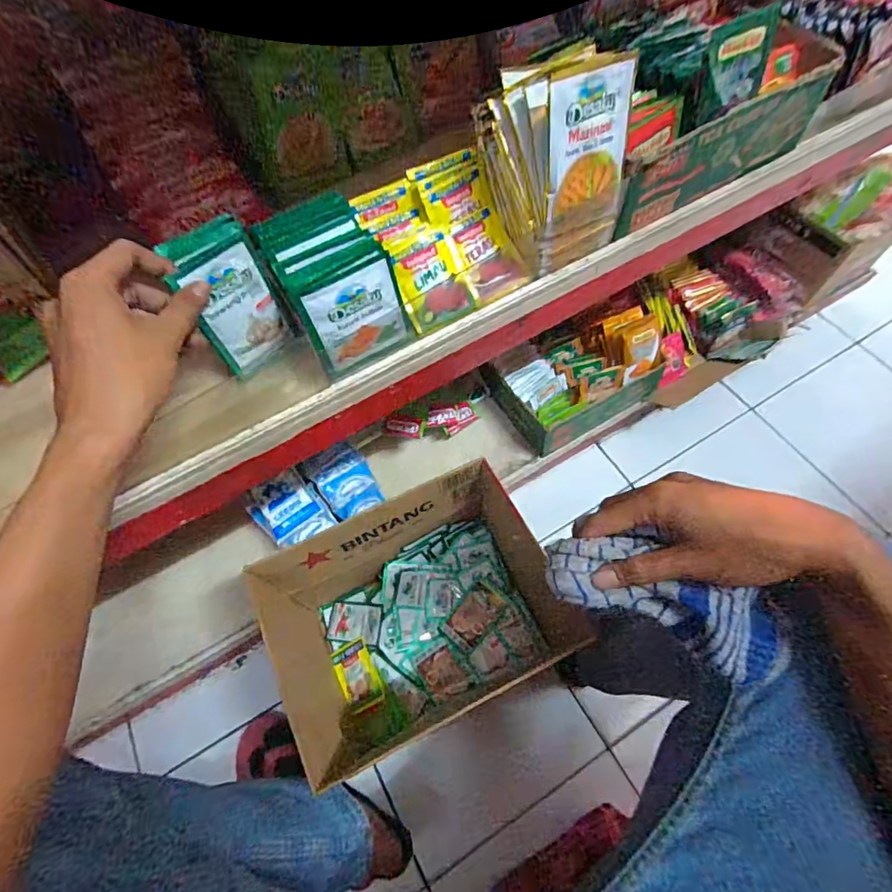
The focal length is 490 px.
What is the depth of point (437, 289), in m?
0.425
